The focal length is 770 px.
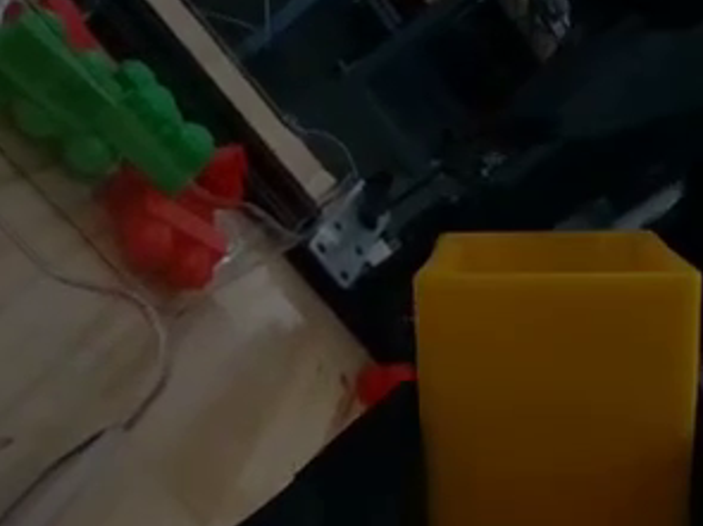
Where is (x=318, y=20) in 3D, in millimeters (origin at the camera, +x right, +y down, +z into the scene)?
(-107, -864, 2824)

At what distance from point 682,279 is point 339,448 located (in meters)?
0.042

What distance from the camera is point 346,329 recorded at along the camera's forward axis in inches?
26.27

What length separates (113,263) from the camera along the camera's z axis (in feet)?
1.613

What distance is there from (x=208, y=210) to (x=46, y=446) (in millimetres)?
196

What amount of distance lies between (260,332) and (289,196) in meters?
0.159

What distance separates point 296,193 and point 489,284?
62.0 cm

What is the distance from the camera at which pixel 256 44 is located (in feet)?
9.078

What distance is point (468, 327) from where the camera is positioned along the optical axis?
3.43 inches

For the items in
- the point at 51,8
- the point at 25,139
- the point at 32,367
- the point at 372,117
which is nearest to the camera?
the point at 32,367

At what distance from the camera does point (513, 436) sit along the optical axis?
0.290 feet

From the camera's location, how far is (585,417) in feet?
0.283

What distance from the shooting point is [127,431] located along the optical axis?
0.428 meters

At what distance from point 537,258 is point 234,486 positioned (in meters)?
0.398

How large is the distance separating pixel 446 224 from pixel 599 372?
543 millimetres

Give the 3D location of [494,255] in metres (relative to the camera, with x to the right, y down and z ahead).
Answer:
(0.019, -0.001, 0.099)

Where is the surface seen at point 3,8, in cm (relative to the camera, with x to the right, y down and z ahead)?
(-20.3, -15.1, 50.0)

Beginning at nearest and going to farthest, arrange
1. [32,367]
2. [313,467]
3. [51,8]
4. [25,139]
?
[313,467]
[32,367]
[25,139]
[51,8]

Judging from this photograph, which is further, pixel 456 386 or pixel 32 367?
pixel 32 367

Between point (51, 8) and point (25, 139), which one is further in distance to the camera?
point (51, 8)

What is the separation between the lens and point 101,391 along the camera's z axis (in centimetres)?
42.9

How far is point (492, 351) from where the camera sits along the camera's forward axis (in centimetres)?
8.7

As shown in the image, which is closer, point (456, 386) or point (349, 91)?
point (456, 386)
